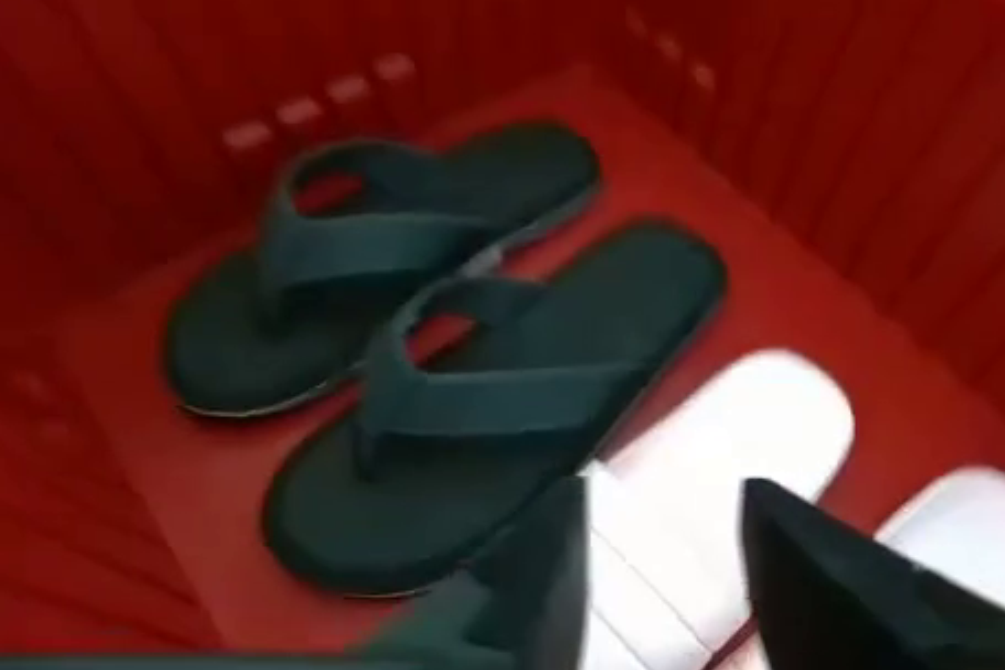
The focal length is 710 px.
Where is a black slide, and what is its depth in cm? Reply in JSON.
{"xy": [274, 320], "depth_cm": 37.7}
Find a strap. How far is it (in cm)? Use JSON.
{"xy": [314, 247], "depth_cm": 35.8}
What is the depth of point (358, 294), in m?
0.38
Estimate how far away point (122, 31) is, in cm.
31.6
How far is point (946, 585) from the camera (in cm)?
6.9
